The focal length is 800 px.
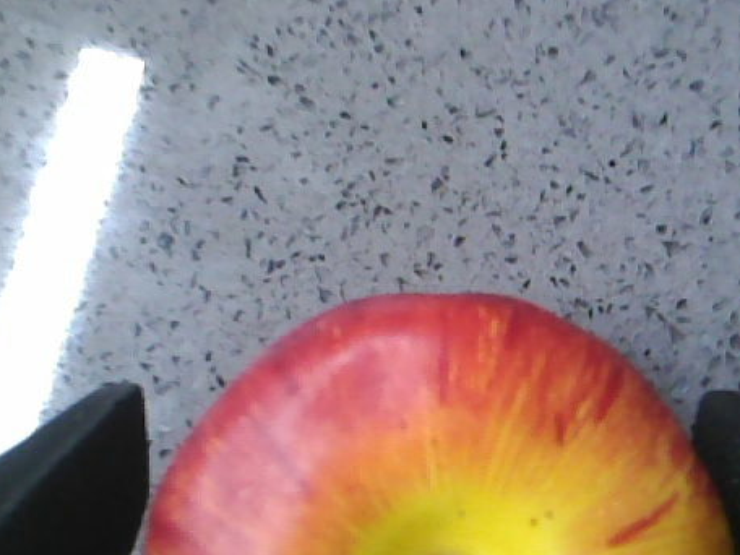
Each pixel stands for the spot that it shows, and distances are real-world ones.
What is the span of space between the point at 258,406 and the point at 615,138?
3.68 inches

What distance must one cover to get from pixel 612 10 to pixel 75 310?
0.121 metres

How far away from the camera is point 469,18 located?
0.160 metres

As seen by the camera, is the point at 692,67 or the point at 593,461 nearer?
the point at 593,461

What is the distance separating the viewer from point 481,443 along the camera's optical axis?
90 millimetres

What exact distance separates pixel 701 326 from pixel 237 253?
3.52 inches

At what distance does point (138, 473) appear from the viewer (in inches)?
4.55

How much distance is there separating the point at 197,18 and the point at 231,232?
4.5 centimetres

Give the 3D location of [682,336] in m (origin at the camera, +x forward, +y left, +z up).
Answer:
(0.148, -0.059, -0.011)

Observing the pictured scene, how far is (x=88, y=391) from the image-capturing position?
0.156m

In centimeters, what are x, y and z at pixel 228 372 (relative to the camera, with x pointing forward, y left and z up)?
(15.4, 2.7, -1.8)

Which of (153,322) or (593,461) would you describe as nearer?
(593,461)

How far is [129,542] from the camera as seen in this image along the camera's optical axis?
0.371 feet

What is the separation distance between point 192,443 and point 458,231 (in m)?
0.071

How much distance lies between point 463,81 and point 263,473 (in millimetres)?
95

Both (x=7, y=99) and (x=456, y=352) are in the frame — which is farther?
(x=7, y=99)

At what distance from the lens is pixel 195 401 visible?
15.4cm

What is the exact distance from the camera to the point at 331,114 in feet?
0.523

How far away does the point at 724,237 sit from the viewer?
150 millimetres

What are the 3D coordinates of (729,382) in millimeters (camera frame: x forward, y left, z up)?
(146, -67, -20)

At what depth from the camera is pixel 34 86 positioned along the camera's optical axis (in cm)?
16.5
